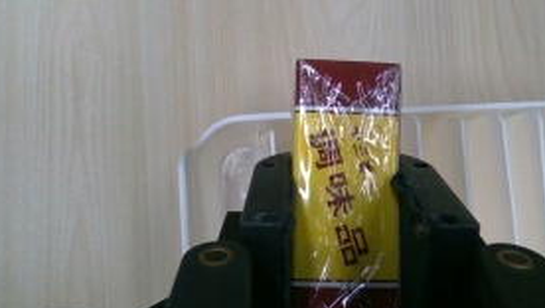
spatial distance the spot at pixel (151, 56) to the yellow-and-maroon wrapped seasoning packet at (346, 216) (mm):
211
distance camera to the yellow-and-maroon wrapped seasoning packet at (346, 216) (mm):
91
measured depth of the spot at pixel (506, 194) (mm):
286
more distant of the spot at pixel (149, 293) / the spot at pixel (314, 93):
spot at pixel (149, 293)
the spot at pixel (153, 42) vs the spot at pixel (354, 137) closest:
spot at pixel (354, 137)
the spot at pixel (151, 56) distance from viewpoint (mm):
267
the spot at pixel (295, 10) range from camera (mm):
280
